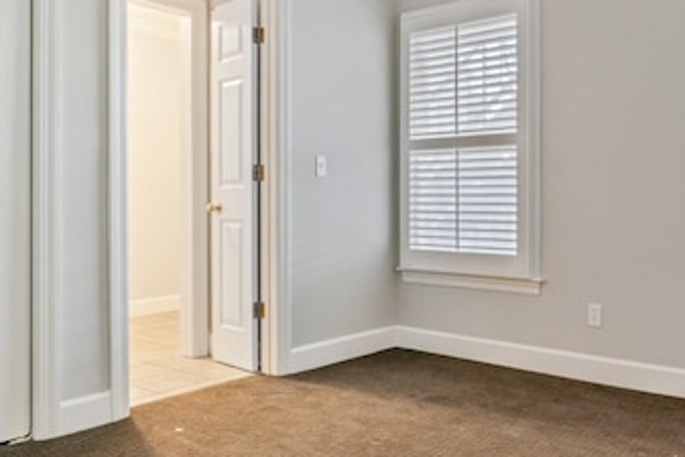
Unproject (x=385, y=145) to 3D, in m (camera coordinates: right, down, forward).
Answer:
(0.30, -0.56, 4.59)

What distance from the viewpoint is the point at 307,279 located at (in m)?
4.16

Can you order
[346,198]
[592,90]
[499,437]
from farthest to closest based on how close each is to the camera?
[346,198], [592,90], [499,437]

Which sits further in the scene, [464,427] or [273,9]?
[273,9]

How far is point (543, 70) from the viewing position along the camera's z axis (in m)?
3.81

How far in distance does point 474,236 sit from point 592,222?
0.77 m

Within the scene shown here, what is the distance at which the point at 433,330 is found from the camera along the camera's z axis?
4475mm

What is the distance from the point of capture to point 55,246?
3065 mm

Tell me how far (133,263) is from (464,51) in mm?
3699

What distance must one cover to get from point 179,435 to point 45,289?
2.74 feet

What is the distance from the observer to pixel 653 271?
3403 millimetres

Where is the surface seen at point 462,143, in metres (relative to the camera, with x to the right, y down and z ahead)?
(0.76, -0.54, 4.23)

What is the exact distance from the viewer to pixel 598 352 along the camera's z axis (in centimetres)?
365

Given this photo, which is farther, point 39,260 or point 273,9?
point 273,9

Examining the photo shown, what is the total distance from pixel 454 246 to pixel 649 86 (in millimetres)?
1531

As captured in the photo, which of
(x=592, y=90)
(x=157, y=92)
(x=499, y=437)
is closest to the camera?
(x=499, y=437)

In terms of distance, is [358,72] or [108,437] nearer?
[108,437]

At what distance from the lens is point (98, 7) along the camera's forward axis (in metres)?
3.19

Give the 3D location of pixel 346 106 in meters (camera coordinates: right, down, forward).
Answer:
(0.04, -0.77, 4.34)

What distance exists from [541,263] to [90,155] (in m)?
2.42

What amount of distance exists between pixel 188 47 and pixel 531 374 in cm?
297

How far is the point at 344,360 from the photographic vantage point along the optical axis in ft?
14.2

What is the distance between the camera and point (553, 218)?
150 inches
